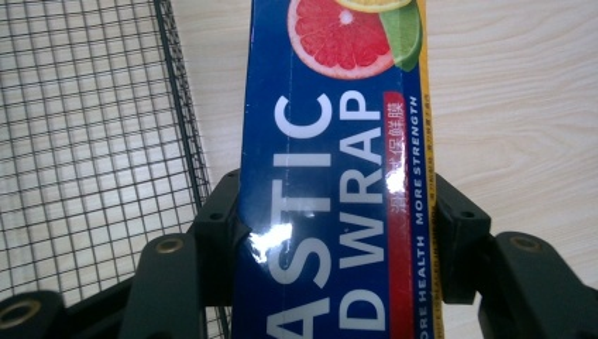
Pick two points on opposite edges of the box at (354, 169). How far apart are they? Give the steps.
Physical span ≈ 4.8 cm
Edge pixels: (240, 169), (432, 169)
Span in pixels = 432 - 240 = 192 px
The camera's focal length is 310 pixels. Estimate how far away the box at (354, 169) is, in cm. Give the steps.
Distance = focal length · physical span / span in pixels = 310 · 4.8 / 192 = 7.8 cm
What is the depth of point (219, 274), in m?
0.07
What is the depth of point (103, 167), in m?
0.23
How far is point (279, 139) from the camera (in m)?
0.08
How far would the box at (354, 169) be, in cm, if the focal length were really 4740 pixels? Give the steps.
Distance = focal length · physical span / span in pixels = 4740 · 4.8 / 192 = 118.5 cm
